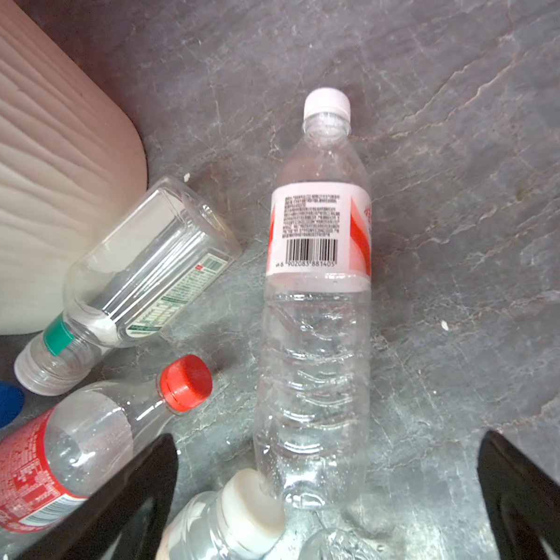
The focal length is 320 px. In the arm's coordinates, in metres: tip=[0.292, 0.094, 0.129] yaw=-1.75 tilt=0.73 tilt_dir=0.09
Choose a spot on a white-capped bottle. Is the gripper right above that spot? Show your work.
White-capped bottle: pixel (311, 416)
Going straight down, the gripper lands at: (352, 409)
Offset right in the picture ≈ -0.021 m
Offset up in the picture ≈ -0.004 m
Picture right, in the arm's axes = (cos(yaw), sin(yaw)) = (cos(-1.75), sin(-1.75)) = (-0.178, -0.984)
Picture up, in the arm's axes = (-sin(yaw), cos(yaw)) = (0.984, -0.178)
Move = offset right · picture right + offset up · picture up = -0.021 · (-0.178, -0.984) + (-0.004) · (0.984, -0.178) = (0.000, 0.021) m
Goal = tip + move = (0.292, 0.094) + (0.000, 0.021) = (0.292, 0.115) m
Distance to move = √(0.000² + 0.021²) = 0.021 m
Lined up (within 0.02 m)? 0.021 ≥ 0.02, so no
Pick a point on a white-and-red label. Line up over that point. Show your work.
White-and-red label: pixel (321, 214)
Going straight down, the gripper lands at: (352, 409)
Offset right in the picture ≈ -0.013 m
Offset up in the picture ≈ 0.095 m
Picture right, in the arm's axes = (cos(yaw), sin(yaw)) = (cos(-1.75), sin(-1.75)) = (-0.178, -0.984)
Picture up, in the arm's axes = (-sin(yaw), cos(yaw)) = (0.984, -0.178)
Move = offset right · picture right + offset up · picture up = -0.013 · (-0.178, -0.984) + 0.095 · (0.984, -0.178) = (0.096, -0.004) m
Goal = tip + move = (0.292, 0.094) + (0.096, -0.004) = (0.388, 0.090) m
Distance to move = √(0.096² + (-0.004)²) = 0.096 m
Lined up to begin with (within 0.02 m)? 0.096 ≥ 0.02, so no
